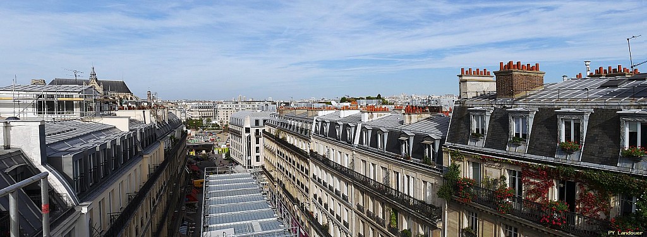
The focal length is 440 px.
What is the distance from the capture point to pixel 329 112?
41062mm

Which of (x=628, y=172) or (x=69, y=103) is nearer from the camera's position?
(x=628, y=172)

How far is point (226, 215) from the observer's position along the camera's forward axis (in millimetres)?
19938

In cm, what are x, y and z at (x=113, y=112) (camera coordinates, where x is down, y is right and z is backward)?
(-49, -1795, -3731)

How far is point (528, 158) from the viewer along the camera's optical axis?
14.3 metres

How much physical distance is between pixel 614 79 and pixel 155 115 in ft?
110

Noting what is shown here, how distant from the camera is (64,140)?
623 inches

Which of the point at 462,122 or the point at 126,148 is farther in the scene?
the point at 126,148

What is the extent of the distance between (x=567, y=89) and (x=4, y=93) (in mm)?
29816

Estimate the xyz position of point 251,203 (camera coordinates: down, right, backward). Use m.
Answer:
(4.28, -3.63, -21.89)

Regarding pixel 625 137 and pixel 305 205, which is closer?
pixel 625 137

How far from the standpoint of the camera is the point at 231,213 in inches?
789

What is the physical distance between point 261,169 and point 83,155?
43.1m

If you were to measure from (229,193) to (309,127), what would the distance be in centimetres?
1366

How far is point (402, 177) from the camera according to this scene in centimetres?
2122

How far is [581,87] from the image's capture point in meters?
16.1

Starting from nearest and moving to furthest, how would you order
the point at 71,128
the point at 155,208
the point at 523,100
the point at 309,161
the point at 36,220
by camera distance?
the point at 36,220 → the point at 523,100 → the point at 71,128 → the point at 155,208 → the point at 309,161

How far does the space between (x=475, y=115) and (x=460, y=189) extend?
2.85 metres

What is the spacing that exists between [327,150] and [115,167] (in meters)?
16.6

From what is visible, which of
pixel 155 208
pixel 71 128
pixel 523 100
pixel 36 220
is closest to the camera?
pixel 36 220

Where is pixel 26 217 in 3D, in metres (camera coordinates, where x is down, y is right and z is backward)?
(2.20, -6.61, -9.73)

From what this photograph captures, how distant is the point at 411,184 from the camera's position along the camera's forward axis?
20.5 metres

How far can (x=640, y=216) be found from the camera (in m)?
11.0
